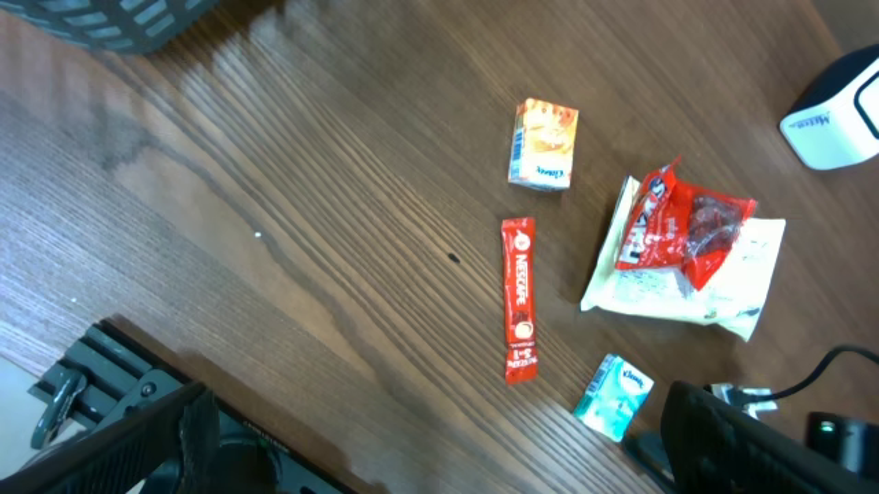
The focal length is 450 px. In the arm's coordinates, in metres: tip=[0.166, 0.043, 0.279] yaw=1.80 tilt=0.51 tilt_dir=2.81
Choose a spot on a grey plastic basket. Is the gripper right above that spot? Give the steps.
Grey plastic basket: at (127, 26)
Going straight down, the gripper lands at: (339, 277)
Gap right in the image ~ -0.133 m
Gap up in the image ~ 0.161 m
Image right, in the arm's axes = (cos(yaw), sin(yaw)) = (cos(1.80), sin(1.80)) = (-0.227, 0.974)
Image up, in the arm's axes = (-sin(yaw), cos(yaw)) = (-0.974, -0.227)
Move = gap right * image right + gap up * image up = -0.133 * (-0.227, 0.974) + 0.161 * (-0.974, -0.227) = (-0.127, -0.166) m
New position = tip + move = (0.166, 0.043) + (-0.127, -0.166) = (0.039, -0.123) m
Distance to move = sqrt((-0.127)**2 + (-0.166)**2) = 0.209 m
Lined up (within 0.02 m)? 0.209 >= 0.02, so no
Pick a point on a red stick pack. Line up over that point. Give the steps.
Red stick pack: at (517, 228)
Going straight down, the gripper lands at: (339, 277)
Gap right in the image ~ 0.160 m
Gap up in the image ~ 0.043 m
Image right, in the arm's axes = (cos(yaw), sin(yaw)) = (cos(1.80), sin(1.80)) = (-0.227, 0.974)
Image up, in the arm's axes = (-sin(yaw), cos(yaw)) = (-0.974, -0.227)
Move = gap right * image right + gap up * image up = 0.160 * (-0.227, 0.974) + 0.043 * (-0.974, -0.227) = (-0.078, 0.146) m
New position = tip + move = (0.166, 0.043) + (-0.078, 0.146) = (0.088, 0.189) m
Distance to move = sqrt((-0.078)**2 + 0.146**2) = 0.166 m
Lined up to begin with (within 0.02 m)? 0.166 >= 0.02, so no
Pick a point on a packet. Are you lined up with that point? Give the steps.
Packet: at (544, 132)
Going straight down, the gripper lands at: (339, 277)
Gap right in the image ~ 0.176 m
Gap up in the image ~ 0.129 m
Image right, in the arm's axes = (cos(yaw), sin(yaw)) = (cos(1.80), sin(1.80)) = (-0.227, 0.974)
Image up, in the arm's axes = (-sin(yaw), cos(yaw)) = (-0.974, -0.227)
Move = gap right * image right + gap up * image up = 0.176 * (-0.227, 0.974) + 0.129 * (-0.974, -0.227) = (-0.166, 0.142) m
New position = tip + move = (0.166, 0.043) + (-0.166, 0.142) = (0.000, 0.185) m
Distance to move = sqrt((-0.166)**2 + 0.142**2) = 0.218 m
Lined up (within 0.02 m)? 0.218 >= 0.02, so no
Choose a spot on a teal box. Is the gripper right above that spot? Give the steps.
Teal box: at (621, 386)
Going straight down, the gripper lands at: (339, 277)
Gap right in the image ~ 0.273 m
Gap up in the image ~ -0.113 m
Image right, in the arm's axes = (cos(yaw), sin(yaw)) = (cos(1.80), sin(1.80)) = (-0.227, 0.974)
Image up, in the arm's axes = (-sin(yaw), cos(yaw)) = (-0.974, -0.227)
Move = gap right * image right + gap up * image up = 0.273 * (-0.227, 0.974) + (-0.113) * (-0.974, -0.227) = (0.048, 0.292) m
New position = tip + move = (0.166, 0.043) + (0.048, 0.292) = (0.214, 0.335) m
Distance to move = sqrt(0.048**2 + 0.292**2) = 0.296 m
Lined up (within 0.02 m)? 0.296 >= 0.02, so no
